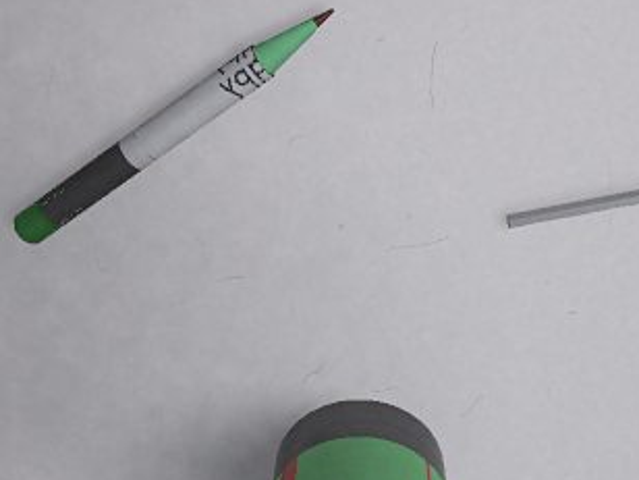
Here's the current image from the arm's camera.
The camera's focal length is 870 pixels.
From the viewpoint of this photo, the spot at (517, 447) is 225 mm away.
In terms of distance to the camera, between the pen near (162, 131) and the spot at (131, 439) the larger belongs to the spot at (131, 439).
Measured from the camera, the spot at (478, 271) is 205 mm away.
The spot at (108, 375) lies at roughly 221 mm from the camera.
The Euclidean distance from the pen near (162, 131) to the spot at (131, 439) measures 87 mm.
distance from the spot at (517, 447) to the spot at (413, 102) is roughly 96 mm
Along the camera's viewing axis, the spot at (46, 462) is 233 mm out.
